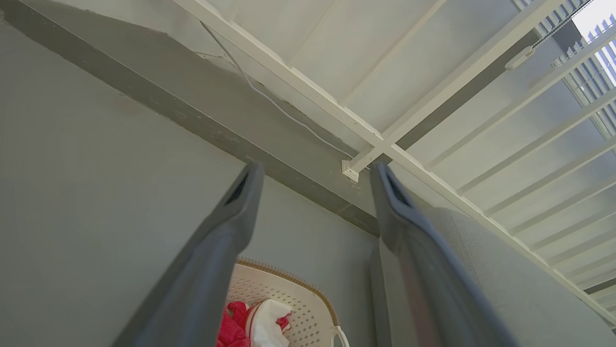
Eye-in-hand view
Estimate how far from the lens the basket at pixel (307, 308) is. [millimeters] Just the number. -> 518
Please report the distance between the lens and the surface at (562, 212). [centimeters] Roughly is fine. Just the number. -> 107
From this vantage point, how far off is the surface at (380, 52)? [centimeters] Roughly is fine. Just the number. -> 92
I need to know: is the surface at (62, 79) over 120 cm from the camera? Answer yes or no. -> No.
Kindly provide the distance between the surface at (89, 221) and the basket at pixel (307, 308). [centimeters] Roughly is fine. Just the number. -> 42
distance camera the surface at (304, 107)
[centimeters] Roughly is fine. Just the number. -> 106
